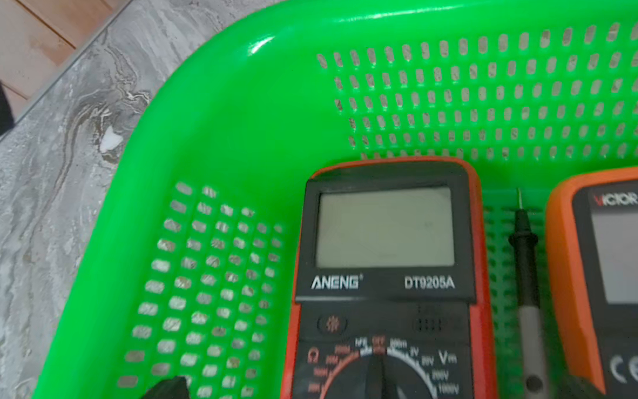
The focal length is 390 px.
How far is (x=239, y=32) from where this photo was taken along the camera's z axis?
0.156 m

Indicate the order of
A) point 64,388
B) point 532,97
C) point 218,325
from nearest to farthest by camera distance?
point 64,388, point 532,97, point 218,325

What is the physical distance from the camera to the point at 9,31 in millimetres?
388

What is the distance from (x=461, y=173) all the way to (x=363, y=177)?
0.149 feet

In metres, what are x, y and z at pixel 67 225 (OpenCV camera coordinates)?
(-0.174, 0.016, 0.308)

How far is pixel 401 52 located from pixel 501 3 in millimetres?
39

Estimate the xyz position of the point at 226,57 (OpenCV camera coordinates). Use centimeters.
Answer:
(-3.4, -5.1, 15.4)

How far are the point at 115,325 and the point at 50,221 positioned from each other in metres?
0.221

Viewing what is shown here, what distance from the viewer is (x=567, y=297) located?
0.135m

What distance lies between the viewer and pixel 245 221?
0.183 m

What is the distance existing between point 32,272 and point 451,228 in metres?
0.288

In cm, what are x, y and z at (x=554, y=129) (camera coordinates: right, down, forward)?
(10.2, -2.9, 15.7)

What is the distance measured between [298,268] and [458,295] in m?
0.070

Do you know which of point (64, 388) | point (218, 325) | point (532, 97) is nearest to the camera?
point (64, 388)

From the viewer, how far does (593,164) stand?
0.167 metres

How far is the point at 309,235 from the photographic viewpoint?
184mm

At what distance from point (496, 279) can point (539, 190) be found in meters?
0.049

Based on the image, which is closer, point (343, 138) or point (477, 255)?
point (477, 255)

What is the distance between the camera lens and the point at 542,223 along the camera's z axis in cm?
18.0

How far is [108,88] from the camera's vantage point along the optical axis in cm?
34.9

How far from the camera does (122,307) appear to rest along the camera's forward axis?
138mm

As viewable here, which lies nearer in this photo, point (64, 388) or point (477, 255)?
point (64, 388)
